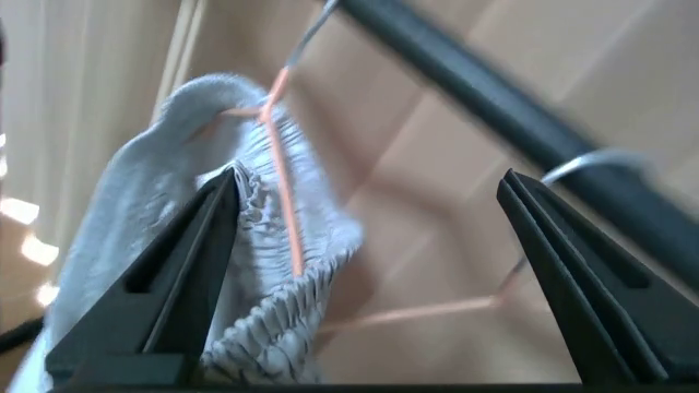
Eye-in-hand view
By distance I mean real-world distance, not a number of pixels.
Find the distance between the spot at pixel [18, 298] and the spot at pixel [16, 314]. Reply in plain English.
roughly 4.7 cm
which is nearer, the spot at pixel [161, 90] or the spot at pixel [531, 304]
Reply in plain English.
The spot at pixel [531, 304], it seems.
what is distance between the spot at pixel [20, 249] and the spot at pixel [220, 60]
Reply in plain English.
About 100.6 cm.
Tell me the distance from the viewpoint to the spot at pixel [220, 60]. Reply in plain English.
Its depth is about 42.7 cm.
